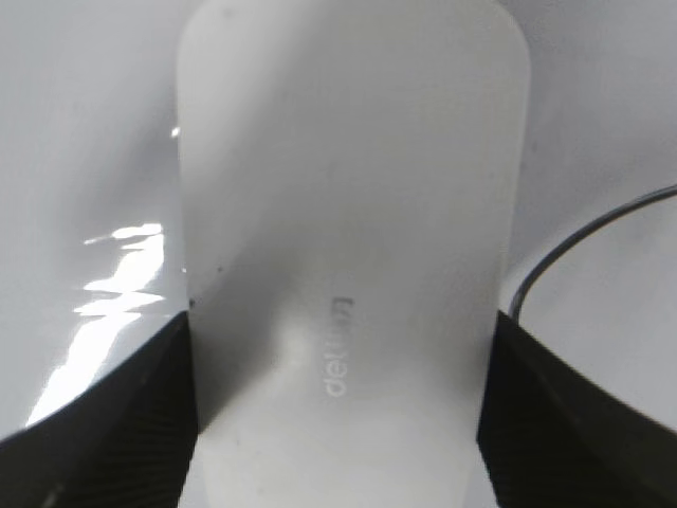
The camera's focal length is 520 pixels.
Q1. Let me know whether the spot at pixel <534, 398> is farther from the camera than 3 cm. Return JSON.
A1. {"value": true}

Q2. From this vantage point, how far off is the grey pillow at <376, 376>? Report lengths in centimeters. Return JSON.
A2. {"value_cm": null}

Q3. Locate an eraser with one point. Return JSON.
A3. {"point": [349, 191]}

